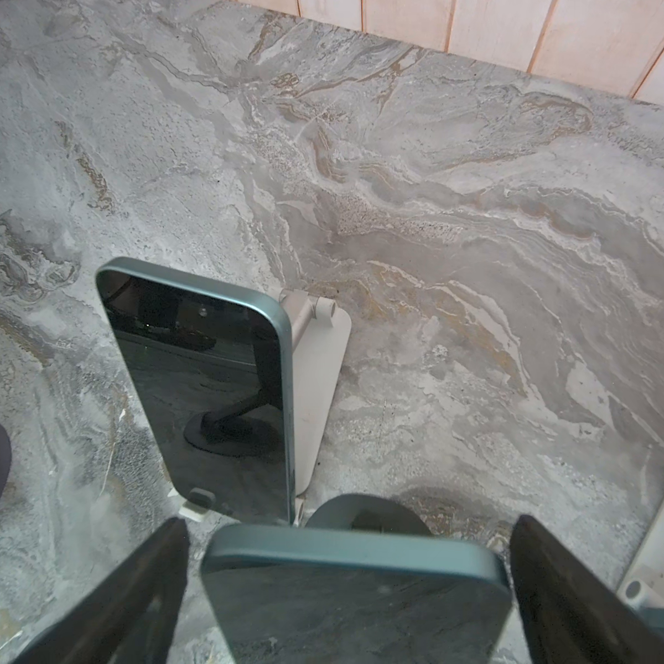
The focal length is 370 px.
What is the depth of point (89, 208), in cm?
30.5
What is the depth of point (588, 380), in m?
0.222
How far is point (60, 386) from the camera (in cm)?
25.9
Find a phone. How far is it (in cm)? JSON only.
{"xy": [313, 596], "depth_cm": 8.5}
